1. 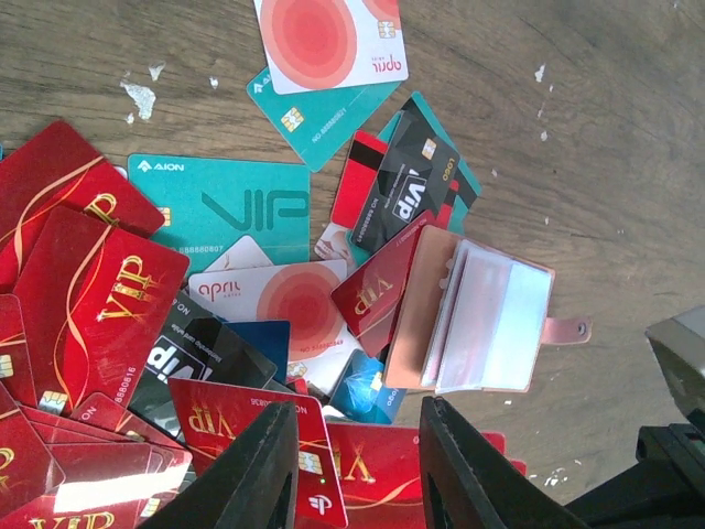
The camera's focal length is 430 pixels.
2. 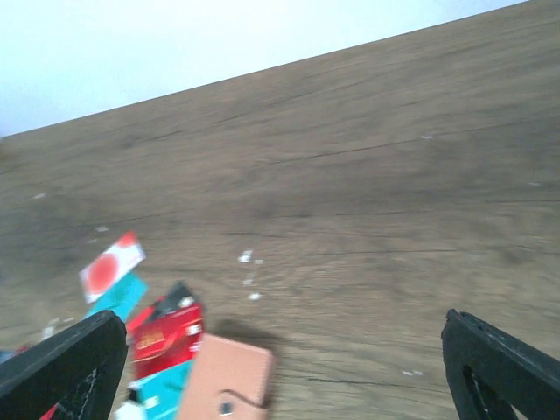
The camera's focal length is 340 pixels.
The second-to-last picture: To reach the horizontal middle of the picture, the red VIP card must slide right.
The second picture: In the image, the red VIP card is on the left.
